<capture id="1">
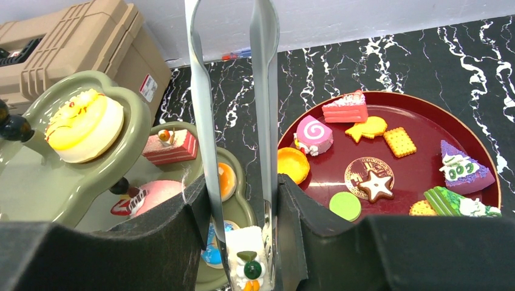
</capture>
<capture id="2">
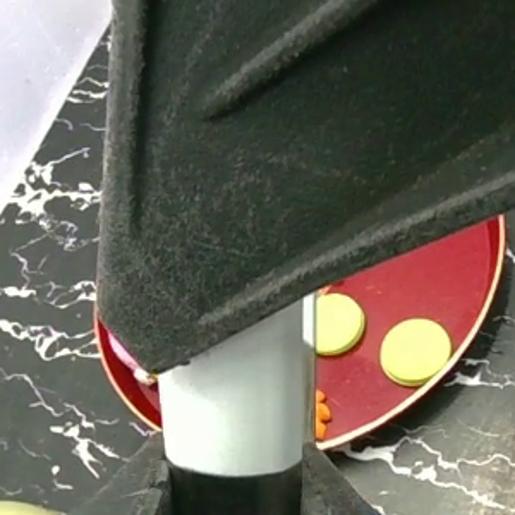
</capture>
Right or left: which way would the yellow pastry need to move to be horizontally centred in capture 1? right
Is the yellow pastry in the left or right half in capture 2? right
